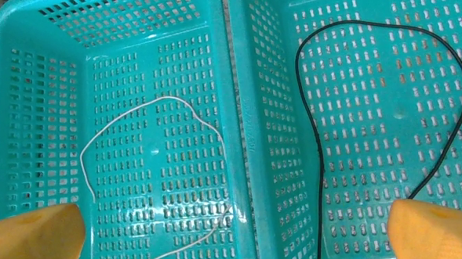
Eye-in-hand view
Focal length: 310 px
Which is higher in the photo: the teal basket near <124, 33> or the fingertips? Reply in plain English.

The teal basket near <124, 33> is higher in the photo.

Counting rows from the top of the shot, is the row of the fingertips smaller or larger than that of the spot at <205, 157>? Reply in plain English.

The row number is larger for the fingertips.

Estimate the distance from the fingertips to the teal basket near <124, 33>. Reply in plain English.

0.339 m, roughly.

